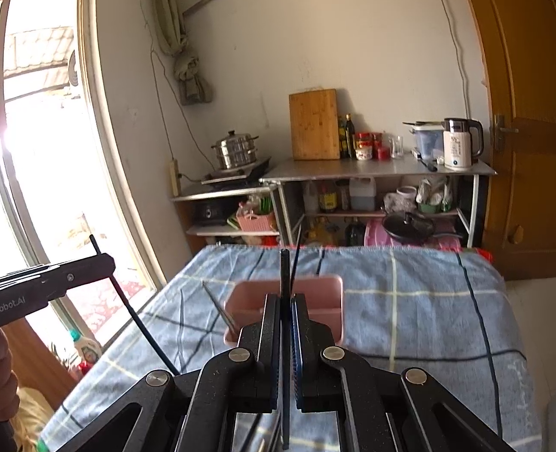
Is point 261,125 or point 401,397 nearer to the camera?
point 401,397

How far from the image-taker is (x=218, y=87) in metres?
1.678

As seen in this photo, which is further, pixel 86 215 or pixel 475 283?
pixel 86 215

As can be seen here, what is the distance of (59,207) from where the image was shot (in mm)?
2742

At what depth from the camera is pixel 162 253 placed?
5.172ft

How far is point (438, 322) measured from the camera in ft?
1.186

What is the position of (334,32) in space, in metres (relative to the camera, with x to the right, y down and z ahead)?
(0.340, -1.192, 1.273)

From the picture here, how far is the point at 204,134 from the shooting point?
1842mm

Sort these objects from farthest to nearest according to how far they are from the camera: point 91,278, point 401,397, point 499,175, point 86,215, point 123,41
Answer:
1. point 86,215
2. point 123,41
3. point 499,175
4. point 91,278
5. point 401,397

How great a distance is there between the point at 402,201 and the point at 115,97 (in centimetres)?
176.8

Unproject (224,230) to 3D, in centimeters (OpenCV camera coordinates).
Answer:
(-32.8, 3.0, 161.9)

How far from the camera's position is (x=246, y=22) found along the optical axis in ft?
4.613

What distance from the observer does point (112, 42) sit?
3.396ft

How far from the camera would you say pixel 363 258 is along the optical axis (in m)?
0.584

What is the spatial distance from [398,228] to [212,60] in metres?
1.664

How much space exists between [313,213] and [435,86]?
113.2 cm

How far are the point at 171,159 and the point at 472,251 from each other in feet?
5.443

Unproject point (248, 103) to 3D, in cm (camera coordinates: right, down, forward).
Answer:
(-20.0, -84.0, 167.5)

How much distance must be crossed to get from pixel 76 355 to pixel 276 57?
210.0cm

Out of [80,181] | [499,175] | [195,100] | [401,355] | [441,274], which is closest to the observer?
[401,355]

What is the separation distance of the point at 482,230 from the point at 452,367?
1.238m

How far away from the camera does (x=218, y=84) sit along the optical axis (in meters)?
1.674

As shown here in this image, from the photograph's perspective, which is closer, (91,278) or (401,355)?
(91,278)
